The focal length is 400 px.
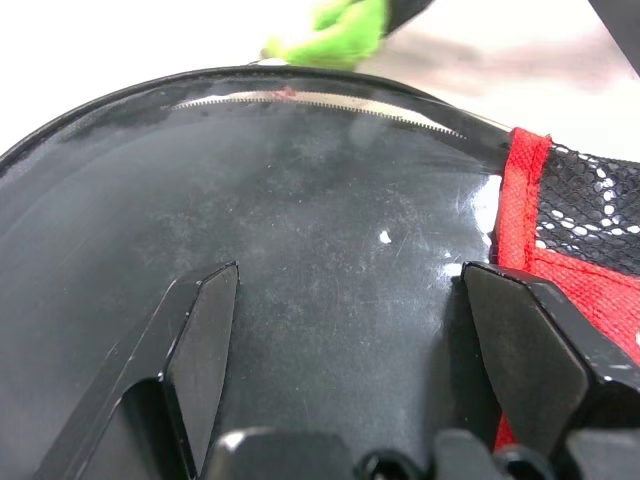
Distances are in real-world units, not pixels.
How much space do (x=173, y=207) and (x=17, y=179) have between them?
0.051 meters

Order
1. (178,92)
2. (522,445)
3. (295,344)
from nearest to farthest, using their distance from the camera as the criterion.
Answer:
(522,445)
(295,344)
(178,92)

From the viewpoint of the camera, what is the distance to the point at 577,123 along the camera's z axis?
152 mm

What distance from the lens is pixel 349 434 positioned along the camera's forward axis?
3.42 inches

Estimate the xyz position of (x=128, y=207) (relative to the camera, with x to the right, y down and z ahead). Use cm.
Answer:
(-6.0, -1.1, 12.3)

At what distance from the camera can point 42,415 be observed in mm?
87

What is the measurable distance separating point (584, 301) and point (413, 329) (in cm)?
4.3

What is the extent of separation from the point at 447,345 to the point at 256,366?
0.156 feet

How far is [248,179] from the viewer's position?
0.421 ft

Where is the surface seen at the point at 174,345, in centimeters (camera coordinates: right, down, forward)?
(-2.3, 1.7, 6.3)

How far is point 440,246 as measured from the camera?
0.114m

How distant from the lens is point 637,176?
0.112 metres

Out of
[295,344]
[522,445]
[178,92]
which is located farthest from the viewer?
[178,92]

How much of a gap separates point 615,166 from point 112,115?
0.525 ft

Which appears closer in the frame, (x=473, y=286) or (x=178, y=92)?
(x=473, y=286)

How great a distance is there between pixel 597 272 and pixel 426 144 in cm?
6.3

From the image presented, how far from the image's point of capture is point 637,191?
111 mm

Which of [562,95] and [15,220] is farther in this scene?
[562,95]

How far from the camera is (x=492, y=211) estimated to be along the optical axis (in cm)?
11.7

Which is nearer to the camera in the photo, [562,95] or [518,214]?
[518,214]

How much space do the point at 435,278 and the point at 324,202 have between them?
0.041 m

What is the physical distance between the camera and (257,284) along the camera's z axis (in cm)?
10.8

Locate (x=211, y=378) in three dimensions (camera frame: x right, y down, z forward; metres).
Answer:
(-0.021, 0.027, 0.077)
